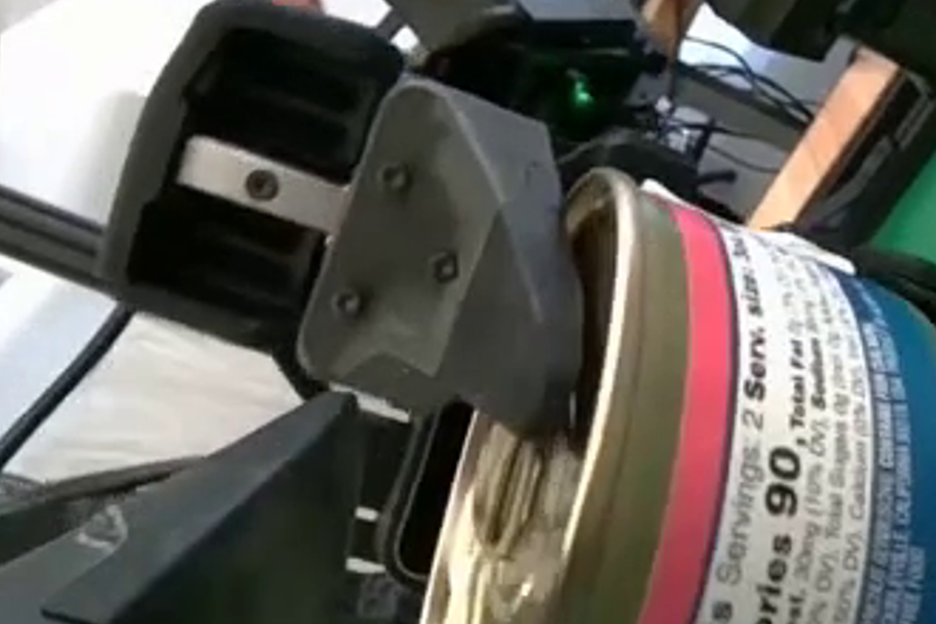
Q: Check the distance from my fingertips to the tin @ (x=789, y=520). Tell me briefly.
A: 2.5 centimetres in a straight line.
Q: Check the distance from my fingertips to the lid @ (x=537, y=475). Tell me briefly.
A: 1.7 centimetres in a straight line.
